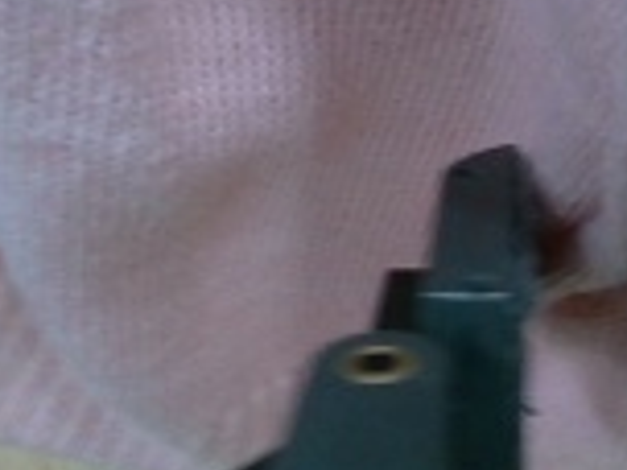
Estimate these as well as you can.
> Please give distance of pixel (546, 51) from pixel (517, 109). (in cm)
Around 1.7 centimetres.
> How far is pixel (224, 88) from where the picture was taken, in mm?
Close to 132 millimetres.
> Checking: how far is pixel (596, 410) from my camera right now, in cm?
Pixel (596, 410) sits about 12.2 centimetres away.
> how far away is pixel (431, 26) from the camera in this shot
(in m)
0.107 metres from the camera.
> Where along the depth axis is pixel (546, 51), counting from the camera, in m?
It's 0.089 metres away.
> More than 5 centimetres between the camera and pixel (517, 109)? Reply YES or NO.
YES
